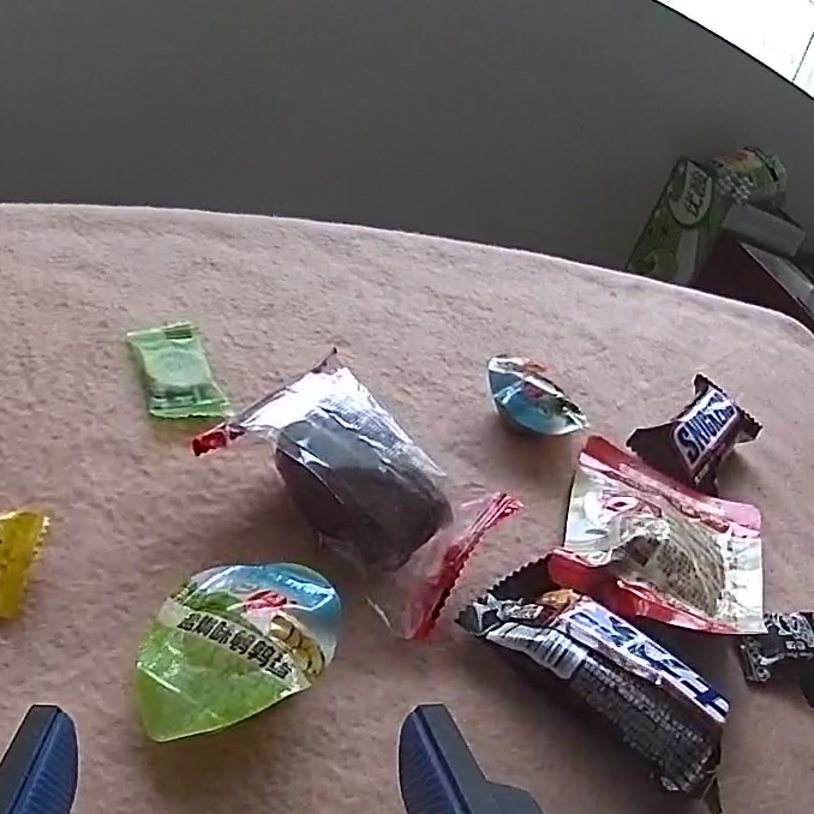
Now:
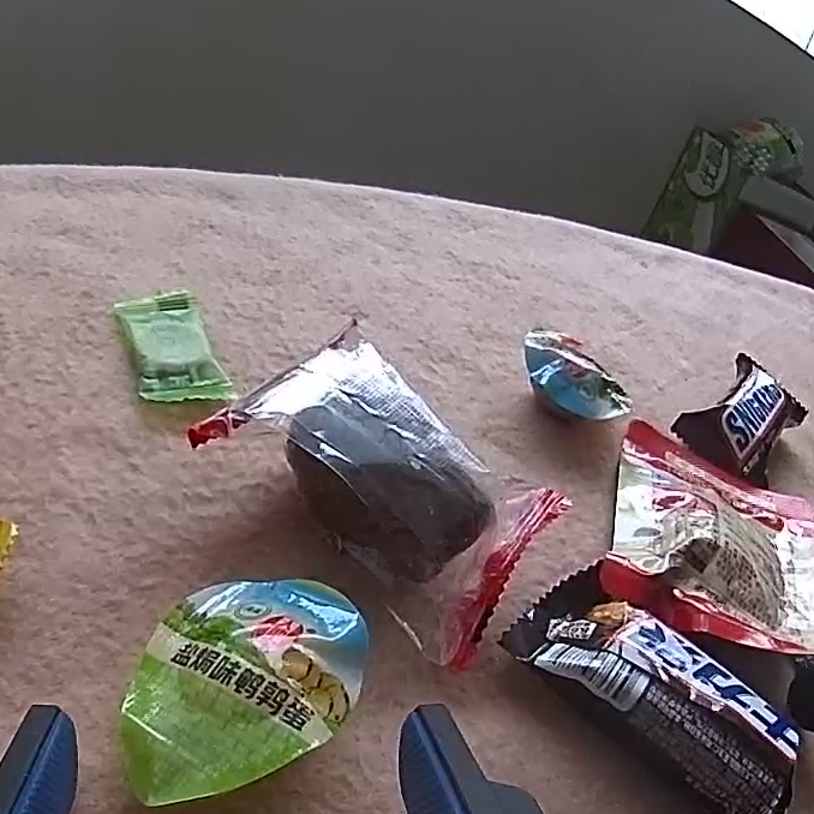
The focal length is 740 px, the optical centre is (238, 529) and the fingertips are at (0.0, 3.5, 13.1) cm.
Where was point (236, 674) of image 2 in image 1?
[231, 636]
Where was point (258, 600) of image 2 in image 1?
[250, 579]
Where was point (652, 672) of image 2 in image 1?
[590, 646]
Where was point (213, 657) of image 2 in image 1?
[212, 623]
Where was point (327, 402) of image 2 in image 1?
[309, 417]
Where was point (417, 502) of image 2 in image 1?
[384, 501]
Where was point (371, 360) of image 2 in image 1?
[348, 382]
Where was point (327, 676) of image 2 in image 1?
[306, 638]
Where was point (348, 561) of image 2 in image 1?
[328, 552]
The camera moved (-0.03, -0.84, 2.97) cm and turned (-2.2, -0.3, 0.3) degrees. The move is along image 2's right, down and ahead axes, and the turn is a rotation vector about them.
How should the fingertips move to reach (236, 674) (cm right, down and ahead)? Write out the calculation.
Match in image 1: (231, 636)
Lens distortion: small
Without the rotation = (231, 636) rotated by (2.2, 0.3, -0.3) degrees = (235, 607)
Shift in y = 607 - 674 = -67 px
Pixels from centre = 607 - 529 = 78 px
Depth = (focal length * move down - pixels from centre * move ahead) / shift = (740 * (-0.84) - 78 * 2.97) / (-67) = (-621.6 - 231.66) / (-67) = -853.26 / (-67) = 12.7 cm
Right of the camera = (x - centre x) * depth / focal length = (236 - 238) * 12.7 / 740 = 0.0 cm
Down from the camera = (y - centre y) * depth / focal length = (674 - 529) * 12.7 / 740 = 2.5 cm
From the fingertips = (right, down, depth) - fingertips = (0.0, 2.5, 12.7) - (0.0, 3.5, 13.1) = (0.0, -1.0, -0.4) cm
Between the fingers? maybe
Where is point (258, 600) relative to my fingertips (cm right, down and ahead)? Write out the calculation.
Match in image 1: (250, 579)
Lens distortion: small
Without the rotation = (250, 579) rotated by (2.2, 0.3, -0.3) degrees = (254, 550)
Shift in y = 550 - 600 = -50 px
Pixels from centre = 550 - 529 = 21 px
Depth = (focal length * move down - pixels from centre * move ahead) / shift = (740 * (-0.84) - 21 * 2.97) / (-50) = (-621.6 - 62.37) / (-50) = -683.97 / (-50) = 13.7 cm
Right of the camera = (x - centre x) * depth / focal length = (258 - 238) * 13.7 / 740 = 0.4 cm
Down from the camera = (y - centre y) * depth / focal length = (600 - 529) * 13.7 / 740 = 1.3 cm
From the fingertips = (right, down, depth) - fingertips = (0.4, 1.3, 13.7) - (0.0, 3.5, 13.1) = (0.4, -2.2, 0.6) cm
Between the fingers? no
